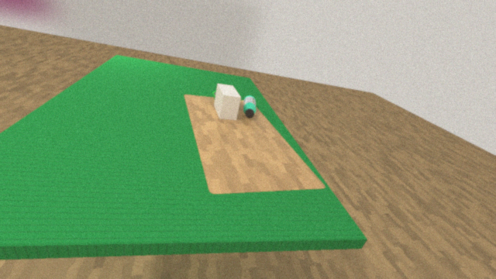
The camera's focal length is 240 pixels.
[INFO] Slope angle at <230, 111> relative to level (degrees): 90
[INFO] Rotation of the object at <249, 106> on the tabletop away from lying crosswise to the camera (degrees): 90
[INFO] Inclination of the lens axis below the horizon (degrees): 27
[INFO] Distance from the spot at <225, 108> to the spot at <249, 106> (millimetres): 96
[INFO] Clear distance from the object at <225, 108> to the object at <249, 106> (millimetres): 31
